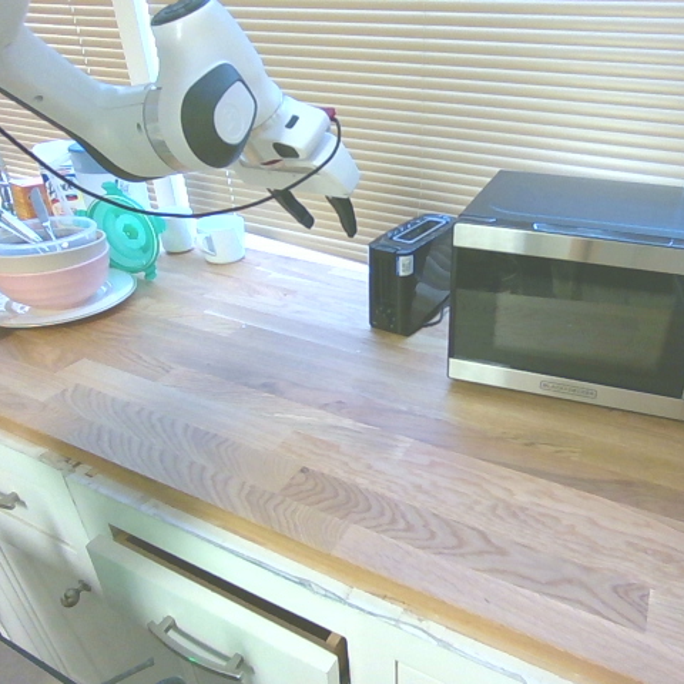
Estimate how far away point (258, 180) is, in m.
0.786
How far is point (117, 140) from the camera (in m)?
0.581
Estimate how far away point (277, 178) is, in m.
0.761
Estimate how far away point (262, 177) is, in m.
0.774
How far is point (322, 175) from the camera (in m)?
0.708
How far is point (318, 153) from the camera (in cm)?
67.2
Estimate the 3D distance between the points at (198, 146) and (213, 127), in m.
0.023
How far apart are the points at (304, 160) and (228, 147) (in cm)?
11.8
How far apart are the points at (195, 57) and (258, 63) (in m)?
0.083
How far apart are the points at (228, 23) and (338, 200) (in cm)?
24.0
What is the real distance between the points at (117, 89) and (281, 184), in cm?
22.6
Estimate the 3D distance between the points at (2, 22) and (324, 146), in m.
0.332
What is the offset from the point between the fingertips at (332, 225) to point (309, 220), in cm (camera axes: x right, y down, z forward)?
-3.7, -1.1, 1.2
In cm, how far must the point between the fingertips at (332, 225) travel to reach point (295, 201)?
6.4
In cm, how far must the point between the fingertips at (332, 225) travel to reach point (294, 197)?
6.9
